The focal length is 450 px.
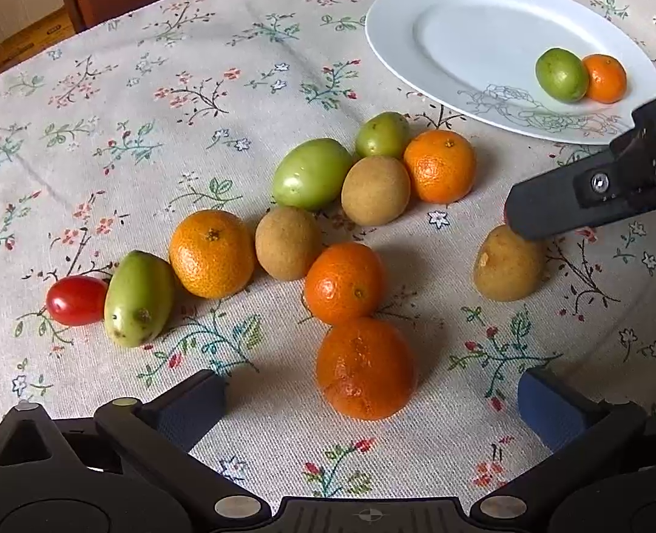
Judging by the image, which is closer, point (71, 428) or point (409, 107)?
point (71, 428)

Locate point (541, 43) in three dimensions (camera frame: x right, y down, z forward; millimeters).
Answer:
(144, -156, 262)

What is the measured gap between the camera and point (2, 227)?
0.662 feet

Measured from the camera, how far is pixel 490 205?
0.19 meters

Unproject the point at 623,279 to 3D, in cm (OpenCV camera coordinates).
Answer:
(12.7, 0.6, 16.6)

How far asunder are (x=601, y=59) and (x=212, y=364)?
264 millimetres

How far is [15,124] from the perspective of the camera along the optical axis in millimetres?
252

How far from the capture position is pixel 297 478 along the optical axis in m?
0.14

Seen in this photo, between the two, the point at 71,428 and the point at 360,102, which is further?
the point at 360,102

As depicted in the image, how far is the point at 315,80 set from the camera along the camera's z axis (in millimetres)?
245

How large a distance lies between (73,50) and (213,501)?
35.8cm

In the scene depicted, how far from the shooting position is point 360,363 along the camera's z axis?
0.13 m

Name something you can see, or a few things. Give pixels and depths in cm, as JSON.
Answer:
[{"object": "matt floral cloth", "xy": [201, 102], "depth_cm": 24.2}]

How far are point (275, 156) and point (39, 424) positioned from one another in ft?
0.55

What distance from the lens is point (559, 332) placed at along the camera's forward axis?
157 millimetres

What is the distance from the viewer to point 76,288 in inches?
6.37

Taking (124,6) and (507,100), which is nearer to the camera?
(507,100)

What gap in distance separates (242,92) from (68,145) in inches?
4.37
